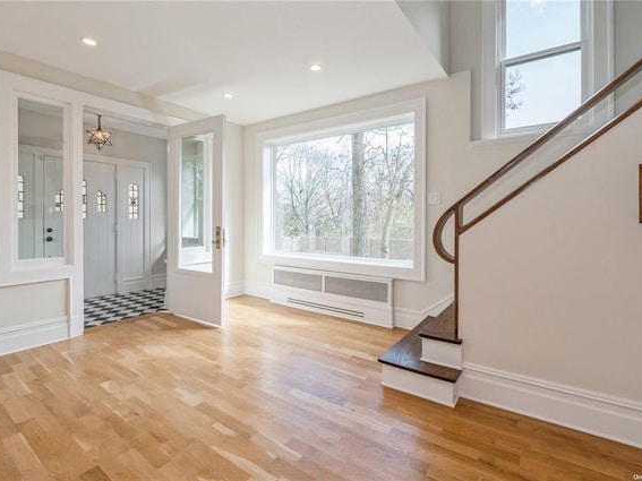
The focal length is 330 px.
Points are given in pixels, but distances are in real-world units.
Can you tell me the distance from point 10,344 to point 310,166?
3819mm

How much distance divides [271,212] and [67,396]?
11.3ft

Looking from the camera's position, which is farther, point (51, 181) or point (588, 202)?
point (51, 181)

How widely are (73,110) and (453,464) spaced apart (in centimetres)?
431

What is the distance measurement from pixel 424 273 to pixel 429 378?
5.04ft

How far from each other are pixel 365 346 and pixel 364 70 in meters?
2.72

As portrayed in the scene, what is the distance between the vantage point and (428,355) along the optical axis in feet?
8.14

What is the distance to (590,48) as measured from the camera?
2.93 metres

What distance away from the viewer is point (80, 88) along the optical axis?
11.0 ft

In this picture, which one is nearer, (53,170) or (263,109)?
(53,170)

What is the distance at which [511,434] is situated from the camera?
194cm

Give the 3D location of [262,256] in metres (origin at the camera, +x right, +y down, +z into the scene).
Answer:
(-0.91, 0.24, 5.09)

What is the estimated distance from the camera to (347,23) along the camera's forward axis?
2.52 meters

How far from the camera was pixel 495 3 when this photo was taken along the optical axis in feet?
10.9

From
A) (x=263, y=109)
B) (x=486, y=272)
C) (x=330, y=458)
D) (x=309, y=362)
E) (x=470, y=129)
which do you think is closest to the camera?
(x=330, y=458)

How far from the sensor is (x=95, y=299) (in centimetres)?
501

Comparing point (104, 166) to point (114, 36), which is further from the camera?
point (104, 166)

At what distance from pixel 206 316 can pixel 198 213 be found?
126 cm

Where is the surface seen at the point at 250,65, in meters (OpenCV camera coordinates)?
(-0.68, -1.68, 3.17)

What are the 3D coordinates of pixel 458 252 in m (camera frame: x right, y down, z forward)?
(0.97, 0.09, 2.41)

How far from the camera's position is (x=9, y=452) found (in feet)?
5.52

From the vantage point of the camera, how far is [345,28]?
8.49ft

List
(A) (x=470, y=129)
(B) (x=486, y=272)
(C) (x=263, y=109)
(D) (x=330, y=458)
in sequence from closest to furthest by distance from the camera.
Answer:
(D) (x=330, y=458), (B) (x=486, y=272), (A) (x=470, y=129), (C) (x=263, y=109)
